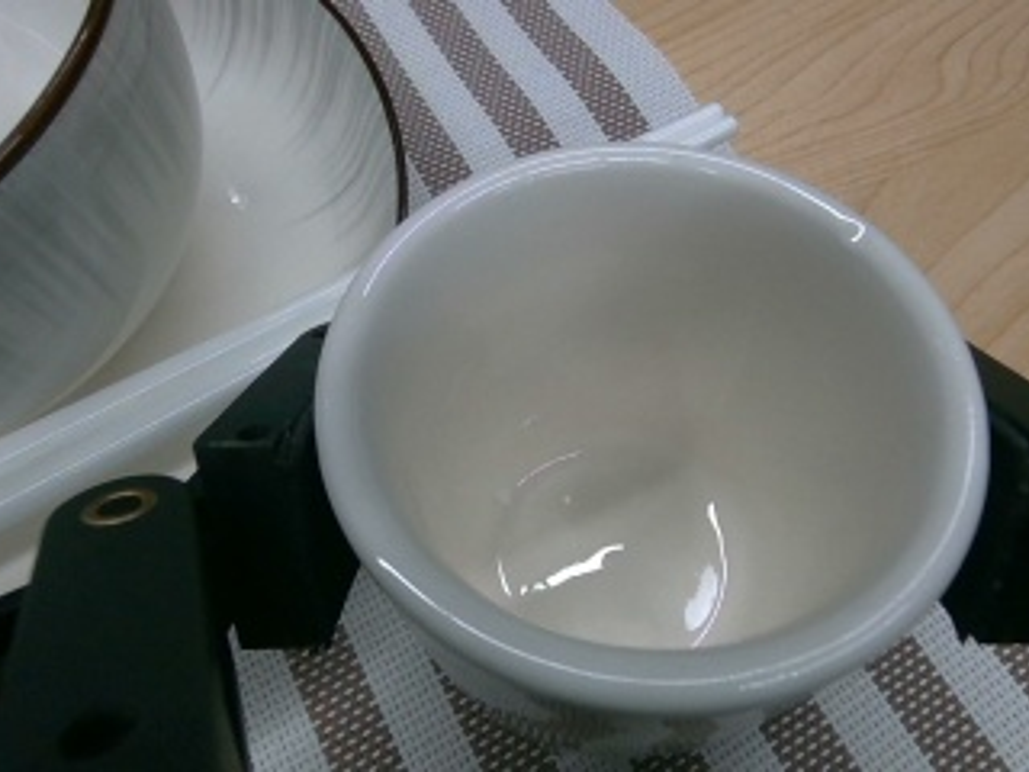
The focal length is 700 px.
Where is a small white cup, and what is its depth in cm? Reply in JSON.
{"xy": [654, 419], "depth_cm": 12.0}
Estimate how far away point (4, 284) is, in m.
0.083
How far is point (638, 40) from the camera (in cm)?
18.7
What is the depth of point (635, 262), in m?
0.101
